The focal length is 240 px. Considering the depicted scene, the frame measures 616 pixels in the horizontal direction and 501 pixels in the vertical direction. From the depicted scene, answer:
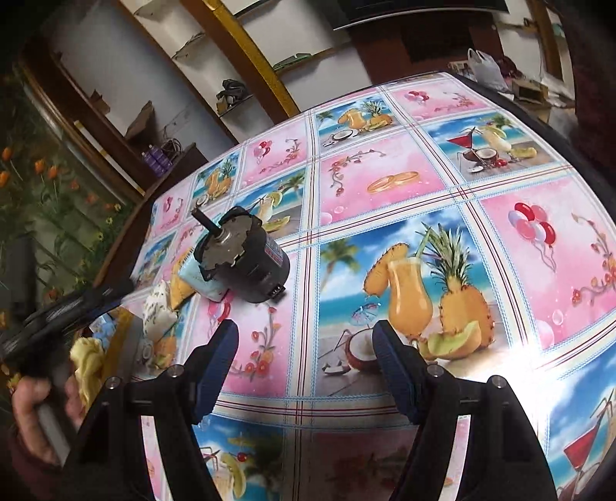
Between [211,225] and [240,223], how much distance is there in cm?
2.4

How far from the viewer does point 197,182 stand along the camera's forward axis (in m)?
0.465

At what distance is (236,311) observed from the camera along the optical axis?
0.703 feet

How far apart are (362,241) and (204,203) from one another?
1.125ft

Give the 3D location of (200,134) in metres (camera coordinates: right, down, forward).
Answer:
(-0.758, -0.911, 1.412)

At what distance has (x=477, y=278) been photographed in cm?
12.5

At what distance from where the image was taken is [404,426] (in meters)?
0.100

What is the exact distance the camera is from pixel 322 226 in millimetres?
223

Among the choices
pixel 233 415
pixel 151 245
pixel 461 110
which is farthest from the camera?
pixel 151 245

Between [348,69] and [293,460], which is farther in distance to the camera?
[348,69]

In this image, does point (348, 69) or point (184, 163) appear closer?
point (348, 69)

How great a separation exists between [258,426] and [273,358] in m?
0.055

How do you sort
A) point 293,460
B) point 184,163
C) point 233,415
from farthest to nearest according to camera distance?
point 184,163, point 233,415, point 293,460

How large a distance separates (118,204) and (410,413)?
154.6 centimetres

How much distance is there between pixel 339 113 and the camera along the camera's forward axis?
0.349 meters

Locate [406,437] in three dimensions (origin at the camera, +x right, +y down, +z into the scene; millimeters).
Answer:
(56, 97, 95)

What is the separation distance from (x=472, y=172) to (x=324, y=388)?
219 mm

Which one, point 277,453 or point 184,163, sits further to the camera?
point 184,163

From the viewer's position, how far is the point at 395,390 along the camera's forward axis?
0.077 meters

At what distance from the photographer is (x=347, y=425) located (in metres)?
0.115

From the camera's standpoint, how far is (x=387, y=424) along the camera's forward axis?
0.105 m

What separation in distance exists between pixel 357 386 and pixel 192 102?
176.8 cm

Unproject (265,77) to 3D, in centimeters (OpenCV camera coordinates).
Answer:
(-22.8, -104.9, 104.4)
